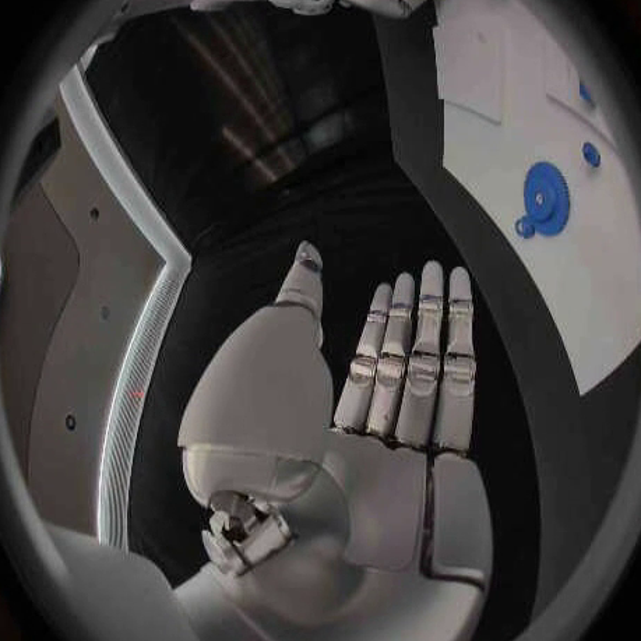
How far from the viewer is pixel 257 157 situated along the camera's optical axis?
1.136 metres

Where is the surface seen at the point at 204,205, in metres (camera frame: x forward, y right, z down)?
(1.386, -1.024, -0.809)

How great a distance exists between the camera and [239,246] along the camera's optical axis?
143.3 cm

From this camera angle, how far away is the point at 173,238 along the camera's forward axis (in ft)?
4.935

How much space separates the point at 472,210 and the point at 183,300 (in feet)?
6.369

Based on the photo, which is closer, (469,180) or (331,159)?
(469,180)

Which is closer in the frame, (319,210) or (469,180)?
(469,180)

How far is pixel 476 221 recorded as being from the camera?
0.217 metres

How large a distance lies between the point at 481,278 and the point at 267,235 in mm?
1347

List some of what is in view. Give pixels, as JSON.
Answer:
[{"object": "gear", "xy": [546, 200]}]

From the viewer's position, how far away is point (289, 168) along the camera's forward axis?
1215 mm

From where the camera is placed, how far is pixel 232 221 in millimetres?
1541

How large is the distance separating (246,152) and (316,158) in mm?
502

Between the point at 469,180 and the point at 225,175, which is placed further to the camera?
the point at 225,175

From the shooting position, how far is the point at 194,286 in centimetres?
147.9

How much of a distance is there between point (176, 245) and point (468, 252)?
218.4 centimetres

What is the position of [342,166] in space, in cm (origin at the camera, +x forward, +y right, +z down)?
(120.0, 15.6, -89.0)

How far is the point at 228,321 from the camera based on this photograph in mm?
1090
